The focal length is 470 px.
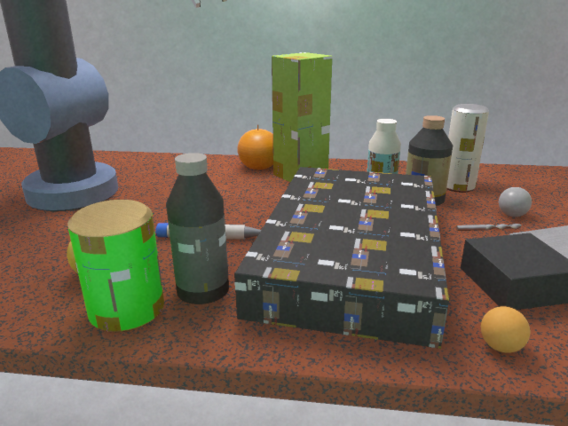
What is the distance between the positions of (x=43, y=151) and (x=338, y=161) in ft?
1.663

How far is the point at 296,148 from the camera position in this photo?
0.768 meters

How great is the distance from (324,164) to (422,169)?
18.7cm

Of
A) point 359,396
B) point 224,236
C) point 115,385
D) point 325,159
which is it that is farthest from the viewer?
point 115,385

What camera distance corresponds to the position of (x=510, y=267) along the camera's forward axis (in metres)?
0.476

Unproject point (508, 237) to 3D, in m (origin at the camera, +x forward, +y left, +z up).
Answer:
(0.535, -0.256, -0.028)

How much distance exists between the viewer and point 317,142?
79.0cm

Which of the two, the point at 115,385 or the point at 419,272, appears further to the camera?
the point at 115,385

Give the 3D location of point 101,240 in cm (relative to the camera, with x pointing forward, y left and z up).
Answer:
(40.2, 15.7, -2.3)

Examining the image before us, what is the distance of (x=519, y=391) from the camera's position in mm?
378

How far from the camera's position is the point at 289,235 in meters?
0.510

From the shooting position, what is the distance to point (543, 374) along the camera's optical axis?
39.4 cm

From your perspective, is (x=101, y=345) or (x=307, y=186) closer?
(x=101, y=345)

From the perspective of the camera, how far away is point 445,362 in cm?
40.9

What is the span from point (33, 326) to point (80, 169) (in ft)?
1.055

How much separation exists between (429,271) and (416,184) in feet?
0.754

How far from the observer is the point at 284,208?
0.577 meters
